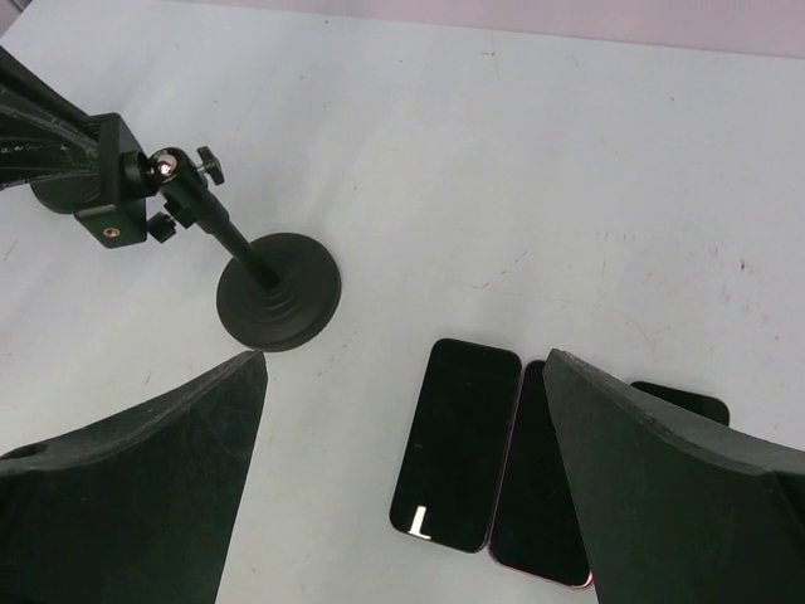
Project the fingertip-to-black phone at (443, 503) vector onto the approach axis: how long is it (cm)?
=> 2.9 centimeters
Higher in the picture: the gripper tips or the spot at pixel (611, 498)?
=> the gripper tips
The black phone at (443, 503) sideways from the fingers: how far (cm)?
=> 2.6 centimeters right
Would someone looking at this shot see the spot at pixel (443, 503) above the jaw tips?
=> no
